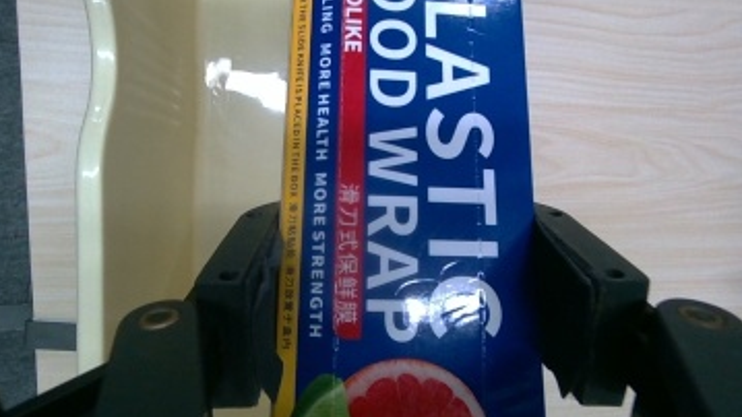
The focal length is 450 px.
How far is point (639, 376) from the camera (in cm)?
7.0
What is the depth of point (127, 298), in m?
0.20
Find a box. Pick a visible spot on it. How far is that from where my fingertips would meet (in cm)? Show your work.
Where the fingertips would meet: at (393, 236), depth ~ 11.4 cm
Box: at (406, 339), depth ~ 8.6 cm
Forward = object depth - fingertip depth = 8.6 - 11.4 = -2.8 cm
Right of the fingertips ~ 0.0 cm
Down from the fingertips ~ 1.8 cm
Total distance = sqrt(forward**2 + right**2 + down**2) = sqrt((-2.8)**2 + 0.0**2 + 1.8**2) = 3.3 cm
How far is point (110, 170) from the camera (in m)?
0.18
